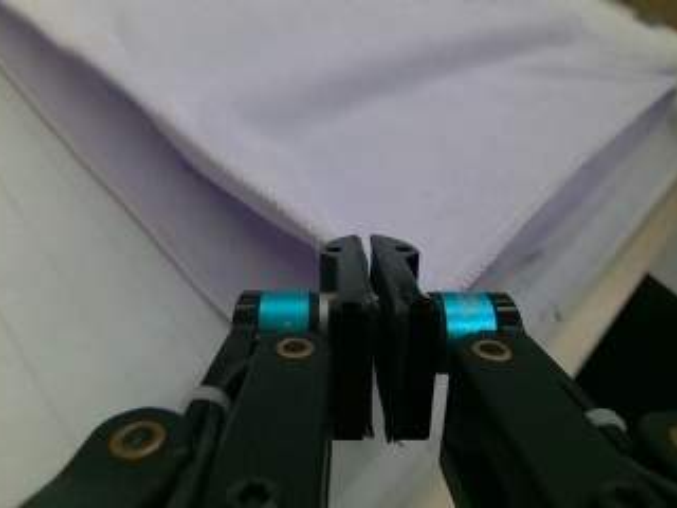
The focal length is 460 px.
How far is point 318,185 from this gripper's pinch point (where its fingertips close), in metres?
0.09

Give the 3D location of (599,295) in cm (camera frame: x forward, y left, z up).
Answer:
(19.4, -10.8, -1.7)

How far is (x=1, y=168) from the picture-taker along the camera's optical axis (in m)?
0.16

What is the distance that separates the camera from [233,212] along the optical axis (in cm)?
17.5

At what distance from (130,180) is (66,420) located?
92 millimetres

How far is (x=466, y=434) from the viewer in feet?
0.24

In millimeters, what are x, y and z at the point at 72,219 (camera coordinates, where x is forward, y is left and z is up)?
(157, 93, 12)

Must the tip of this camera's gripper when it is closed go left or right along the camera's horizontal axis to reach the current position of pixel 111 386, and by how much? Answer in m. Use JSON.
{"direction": "left", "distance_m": 0.068}

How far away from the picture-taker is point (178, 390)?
12.9cm

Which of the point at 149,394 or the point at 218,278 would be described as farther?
the point at 218,278

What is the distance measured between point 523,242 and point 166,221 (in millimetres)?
147

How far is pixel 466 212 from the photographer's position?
0.648 feet

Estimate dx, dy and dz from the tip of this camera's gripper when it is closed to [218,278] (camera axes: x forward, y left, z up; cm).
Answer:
(4.1, 4.6, -0.1)

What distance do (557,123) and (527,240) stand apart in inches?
3.98

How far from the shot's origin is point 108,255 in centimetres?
15.2

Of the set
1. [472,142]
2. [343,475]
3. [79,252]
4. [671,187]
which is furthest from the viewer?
[671,187]

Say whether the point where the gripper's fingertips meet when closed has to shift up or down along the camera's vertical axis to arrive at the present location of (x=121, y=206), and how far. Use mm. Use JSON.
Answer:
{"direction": "up", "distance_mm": 25}

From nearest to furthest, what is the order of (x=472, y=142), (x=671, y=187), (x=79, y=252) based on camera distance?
(x=79, y=252)
(x=472, y=142)
(x=671, y=187)

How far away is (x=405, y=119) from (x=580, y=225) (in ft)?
0.32

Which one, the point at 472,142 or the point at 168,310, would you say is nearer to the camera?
the point at 168,310

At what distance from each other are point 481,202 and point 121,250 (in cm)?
14.7

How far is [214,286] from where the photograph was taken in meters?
0.15

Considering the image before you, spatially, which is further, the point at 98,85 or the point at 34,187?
the point at 98,85

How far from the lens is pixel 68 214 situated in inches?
6.22

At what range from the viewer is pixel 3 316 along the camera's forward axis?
130mm

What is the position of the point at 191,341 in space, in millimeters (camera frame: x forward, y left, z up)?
(139, 45, -27)

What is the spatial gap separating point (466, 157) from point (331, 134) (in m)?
0.07
